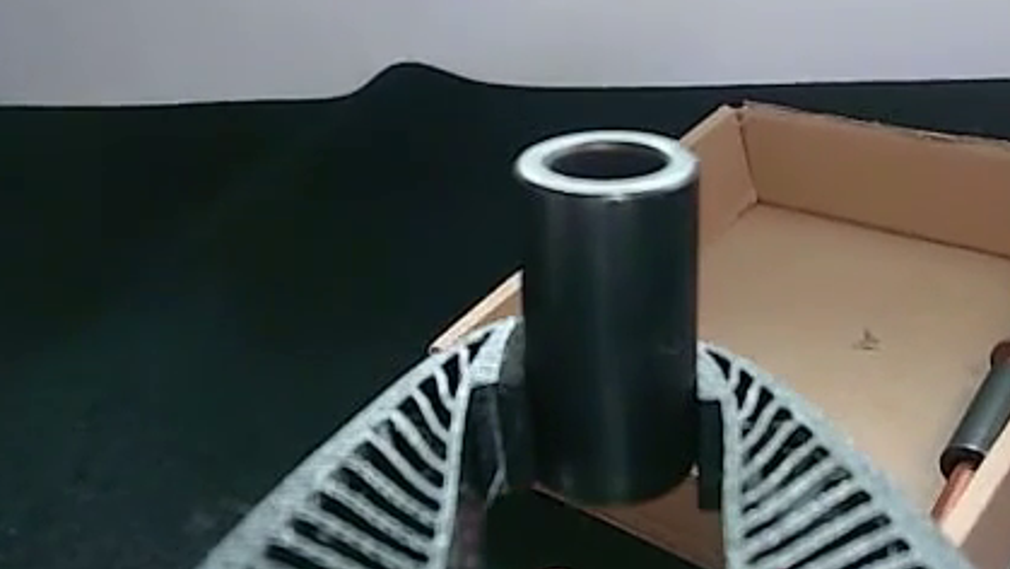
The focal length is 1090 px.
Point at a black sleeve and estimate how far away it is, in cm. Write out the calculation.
Position in the image: (606, 321)
Endpoints: (607, 131), (607, 505)
Span in pixels = 505 - 131 = 374 px
Physical span ≈ 4.2 cm
Depth = focal length * physical span / span in pixels = 1090 * 4.2 / 374 = 12.2 cm
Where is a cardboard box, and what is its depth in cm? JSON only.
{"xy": [934, 249], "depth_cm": 37.0}
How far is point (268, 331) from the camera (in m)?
0.41
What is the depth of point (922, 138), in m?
0.35
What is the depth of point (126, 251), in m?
0.48
